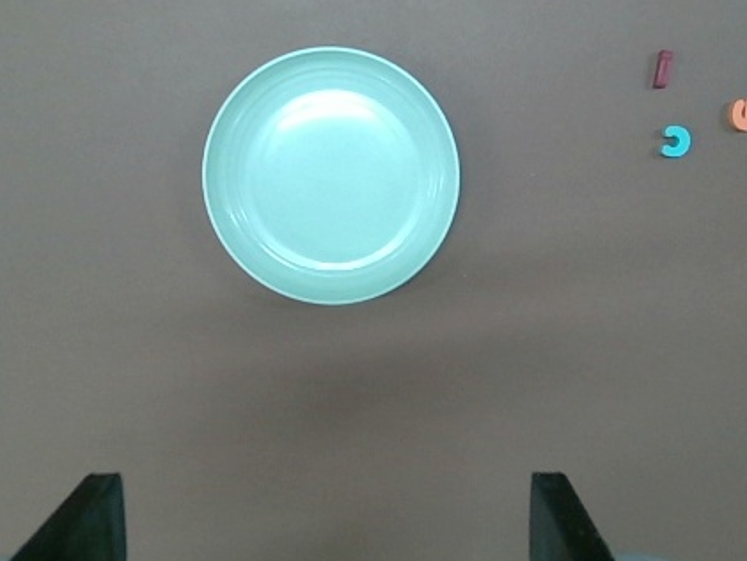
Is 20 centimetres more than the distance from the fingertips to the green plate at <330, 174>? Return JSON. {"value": false}
